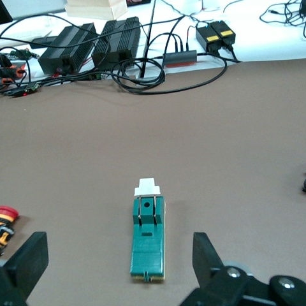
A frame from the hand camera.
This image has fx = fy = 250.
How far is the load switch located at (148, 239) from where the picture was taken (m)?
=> 0.342 m
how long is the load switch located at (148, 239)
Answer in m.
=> 0.142 m
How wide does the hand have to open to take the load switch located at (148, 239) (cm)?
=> 4.5 cm
